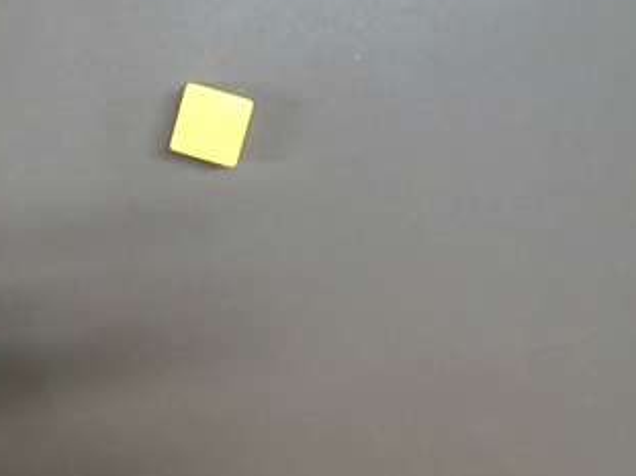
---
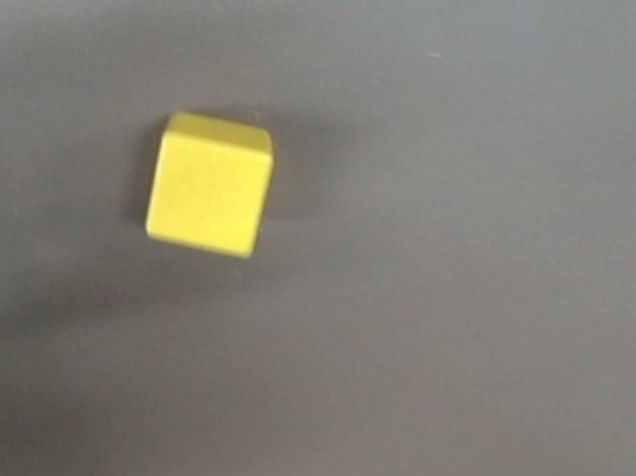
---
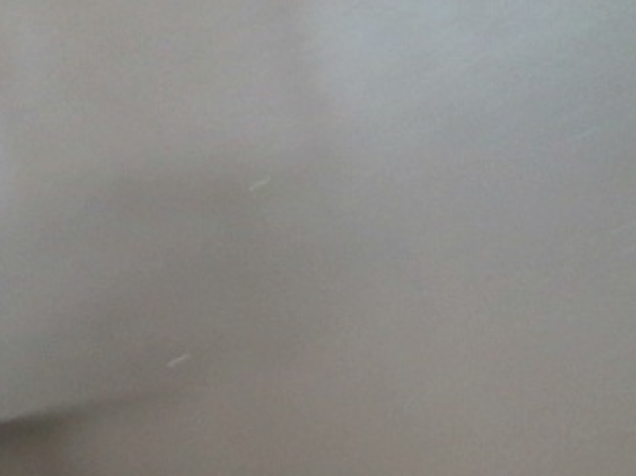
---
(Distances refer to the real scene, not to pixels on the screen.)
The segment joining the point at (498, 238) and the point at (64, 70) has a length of 31.6 cm.
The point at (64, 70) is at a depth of 52.6 cm.
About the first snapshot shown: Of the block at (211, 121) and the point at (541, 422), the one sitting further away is the point at (541, 422).
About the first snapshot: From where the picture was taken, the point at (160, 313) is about 64.2 cm away.
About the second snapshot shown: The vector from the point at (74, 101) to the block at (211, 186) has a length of 8.9 cm.
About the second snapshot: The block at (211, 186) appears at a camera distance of 36.6 cm.
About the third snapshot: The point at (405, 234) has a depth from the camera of 55.2 cm.
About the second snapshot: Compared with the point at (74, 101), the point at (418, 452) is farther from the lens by 8.6 cm.
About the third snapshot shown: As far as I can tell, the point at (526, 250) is 55.6 cm from the camera.
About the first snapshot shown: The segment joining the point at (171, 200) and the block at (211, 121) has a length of 8.0 cm.
